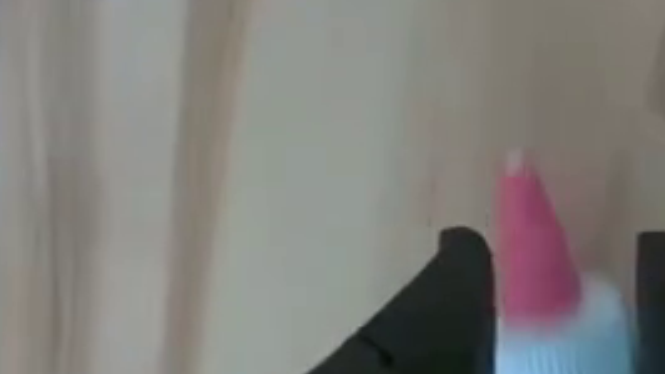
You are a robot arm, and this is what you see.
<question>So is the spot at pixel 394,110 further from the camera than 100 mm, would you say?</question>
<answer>Yes</answer>
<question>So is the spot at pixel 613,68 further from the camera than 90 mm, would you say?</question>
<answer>Yes</answer>
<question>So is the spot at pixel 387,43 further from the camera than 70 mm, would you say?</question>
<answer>Yes</answer>
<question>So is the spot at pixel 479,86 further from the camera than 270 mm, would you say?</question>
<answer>No</answer>
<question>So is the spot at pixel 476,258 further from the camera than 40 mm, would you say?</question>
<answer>Yes</answer>
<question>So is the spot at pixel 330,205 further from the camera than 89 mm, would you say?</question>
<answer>Yes</answer>
